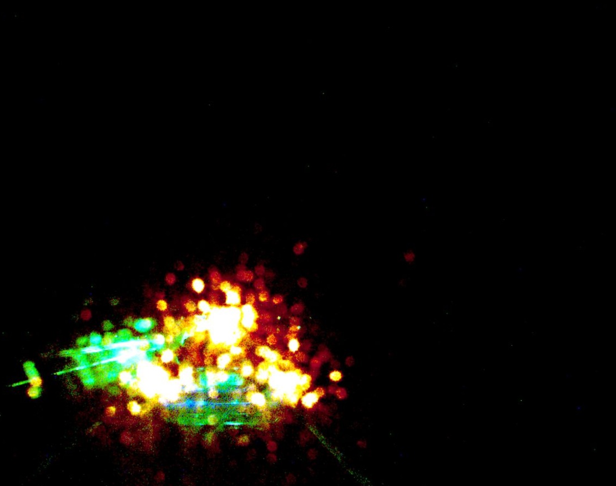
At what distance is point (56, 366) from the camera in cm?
1862

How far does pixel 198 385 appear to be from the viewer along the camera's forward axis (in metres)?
6.21

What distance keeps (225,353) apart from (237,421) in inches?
32.4

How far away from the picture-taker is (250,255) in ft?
21.0

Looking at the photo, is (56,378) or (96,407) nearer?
(96,407)

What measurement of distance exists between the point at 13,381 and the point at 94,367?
34.7 ft

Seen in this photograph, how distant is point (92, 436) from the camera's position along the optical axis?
720 centimetres

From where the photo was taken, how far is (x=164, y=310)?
6.45m

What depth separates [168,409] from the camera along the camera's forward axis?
6063 mm

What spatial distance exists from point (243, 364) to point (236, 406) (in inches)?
20.0

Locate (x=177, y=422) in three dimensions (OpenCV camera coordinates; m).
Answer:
(-1.53, 2.10, 6.10)

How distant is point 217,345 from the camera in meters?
6.35

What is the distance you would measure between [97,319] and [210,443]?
24.6m

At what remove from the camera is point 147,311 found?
6.22 metres

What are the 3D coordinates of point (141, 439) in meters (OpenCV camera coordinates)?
(-2.36, 2.76, 7.22)

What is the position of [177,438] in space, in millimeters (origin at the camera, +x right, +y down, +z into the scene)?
(-1561, 2335, 6206)

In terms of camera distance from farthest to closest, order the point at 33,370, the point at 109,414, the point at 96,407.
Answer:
the point at 33,370 > the point at 96,407 > the point at 109,414

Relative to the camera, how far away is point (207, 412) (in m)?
6.12

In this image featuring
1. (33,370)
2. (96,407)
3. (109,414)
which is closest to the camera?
(109,414)

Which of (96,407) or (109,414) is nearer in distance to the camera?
(109,414)

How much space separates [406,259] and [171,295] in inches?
857

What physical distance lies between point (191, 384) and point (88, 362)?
1877 cm
